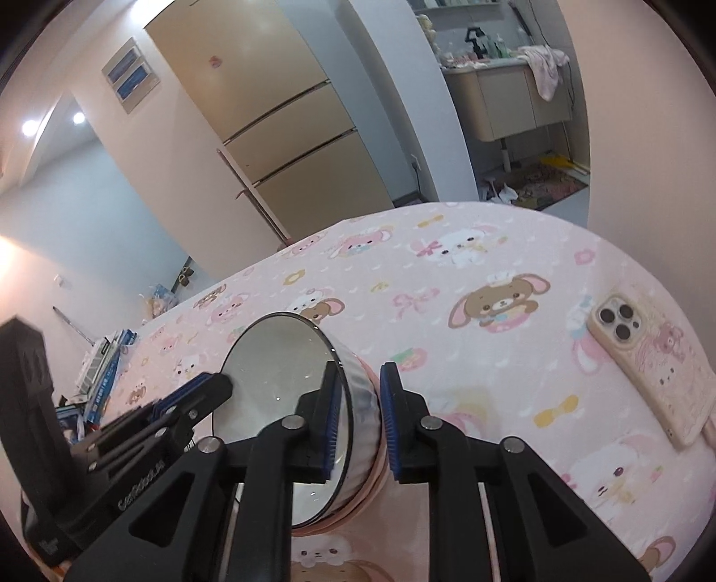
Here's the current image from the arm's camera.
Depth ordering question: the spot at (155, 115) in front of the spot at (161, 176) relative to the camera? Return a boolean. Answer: true
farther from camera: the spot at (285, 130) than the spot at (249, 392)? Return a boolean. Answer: true
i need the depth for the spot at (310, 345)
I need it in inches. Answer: 5.7 inches
